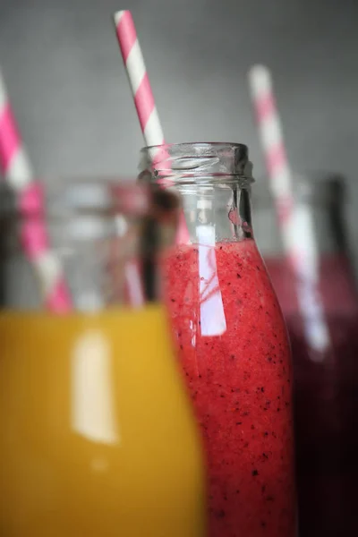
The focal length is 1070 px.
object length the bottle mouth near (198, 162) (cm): 4
